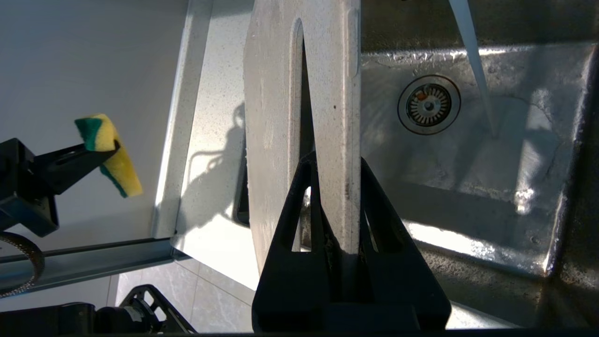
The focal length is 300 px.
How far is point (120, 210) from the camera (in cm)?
57.9
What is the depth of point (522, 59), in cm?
50.2
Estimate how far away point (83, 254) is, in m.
0.559
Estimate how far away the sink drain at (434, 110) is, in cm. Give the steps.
Real size ~ 11.1 cm
Edge pixels: (409, 85), (449, 125)
Apparent size = sqrt((449 - 409)**2 + (125 - 85)**2) = 57 px
Depth = focal length * real size / apparent size = 300 * 11.1 / 57 = 58.4 cm
